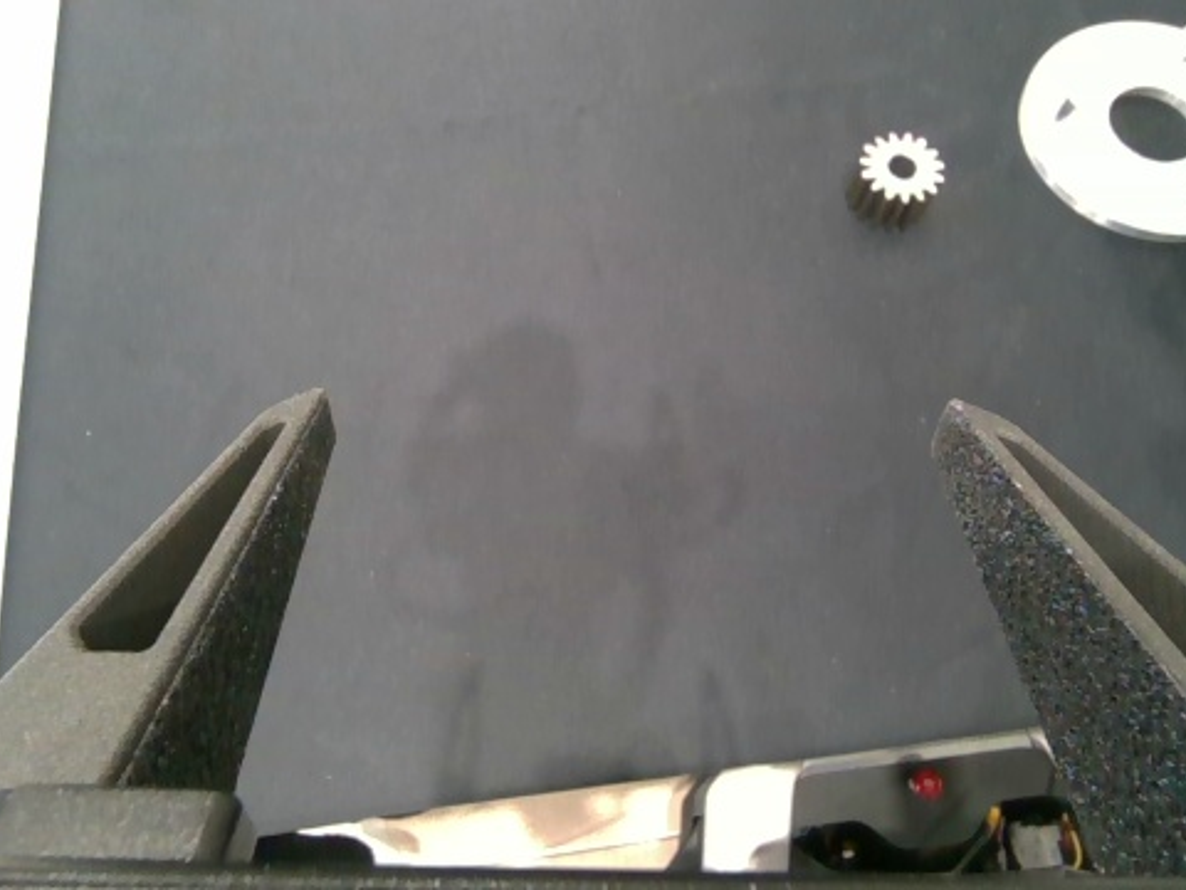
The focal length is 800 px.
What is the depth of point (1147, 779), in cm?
7.9
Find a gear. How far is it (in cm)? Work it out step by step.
Position in the image: (895, 181)
Opposite edges: (878, 224), (914, 138)
Span in the image = sqrt((914 - 878)**2 + (224 - 138)**2) = 93 px
Physical span ~ 4.6 cm
Distance = focal length * physical span / span in the image = 800 * 4.6 / 93 = 39.6 cm
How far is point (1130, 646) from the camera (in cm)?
8.2
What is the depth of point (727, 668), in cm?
35.8
